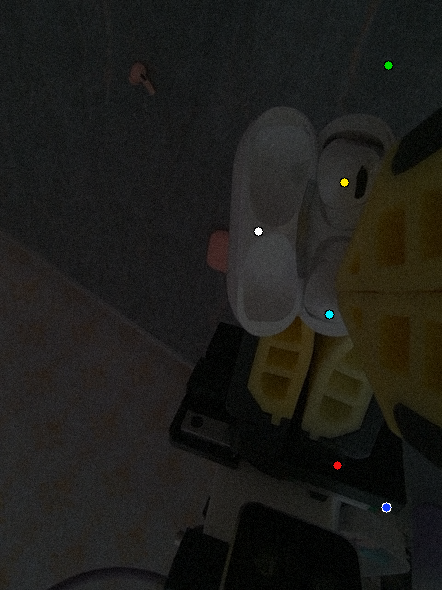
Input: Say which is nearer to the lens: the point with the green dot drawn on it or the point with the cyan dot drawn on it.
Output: the point with the cyan dot drawn on it
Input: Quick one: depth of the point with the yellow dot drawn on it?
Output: 9.1 cm
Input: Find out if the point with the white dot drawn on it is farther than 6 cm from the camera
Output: yes
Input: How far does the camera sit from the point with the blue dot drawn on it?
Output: 13.8 cm
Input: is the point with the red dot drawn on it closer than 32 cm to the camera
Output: yes
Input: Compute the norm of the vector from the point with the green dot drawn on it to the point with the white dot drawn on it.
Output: 29.6 cm
